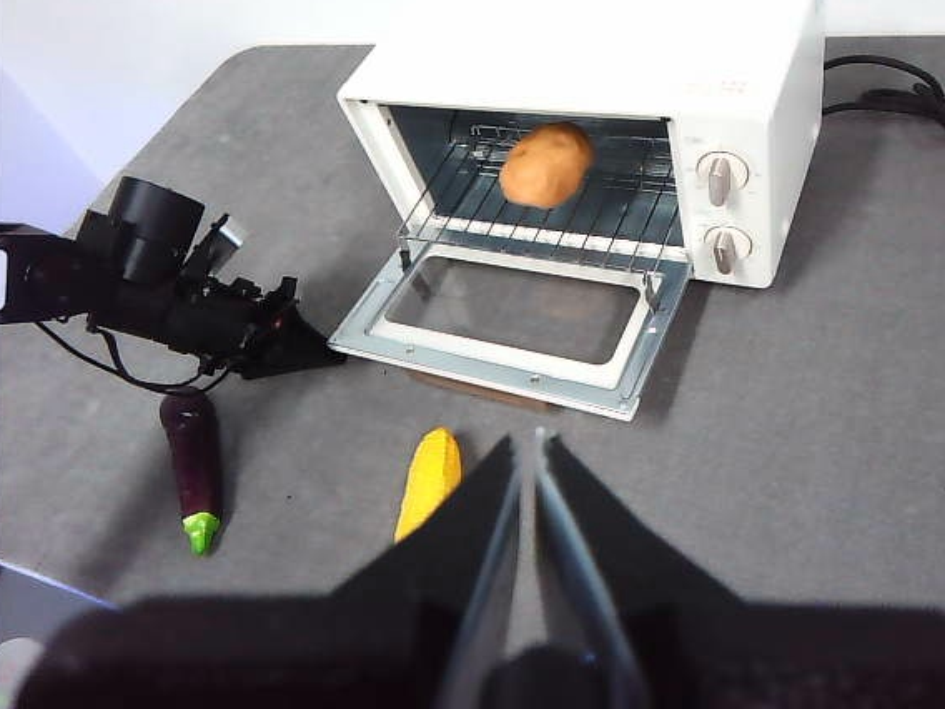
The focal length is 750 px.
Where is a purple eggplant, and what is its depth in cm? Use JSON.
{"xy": [193, 468], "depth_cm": 64.2}
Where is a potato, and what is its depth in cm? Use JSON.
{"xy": [544, 163], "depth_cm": 61.2}
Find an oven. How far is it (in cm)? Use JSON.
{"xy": [623, 29], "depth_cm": 59.3}
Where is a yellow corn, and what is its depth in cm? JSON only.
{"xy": [428, 480], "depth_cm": 57.3}
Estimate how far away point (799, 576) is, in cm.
50.3
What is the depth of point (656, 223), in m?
0.685
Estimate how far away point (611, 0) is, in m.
0.623
